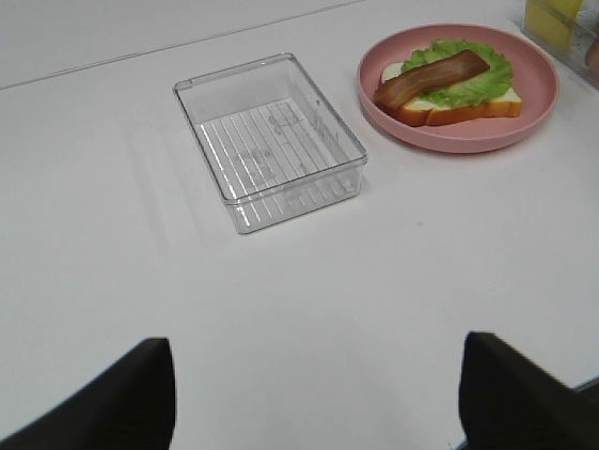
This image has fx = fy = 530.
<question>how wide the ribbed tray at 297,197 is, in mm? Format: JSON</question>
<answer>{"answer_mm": 139}</answer>
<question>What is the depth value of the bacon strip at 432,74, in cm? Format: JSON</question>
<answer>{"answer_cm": 55.8}</answer>
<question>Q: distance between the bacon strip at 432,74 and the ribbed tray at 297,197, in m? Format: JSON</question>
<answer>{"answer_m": 0.216}</answer>
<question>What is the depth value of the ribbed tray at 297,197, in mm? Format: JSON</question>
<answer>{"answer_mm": 465}</answer>
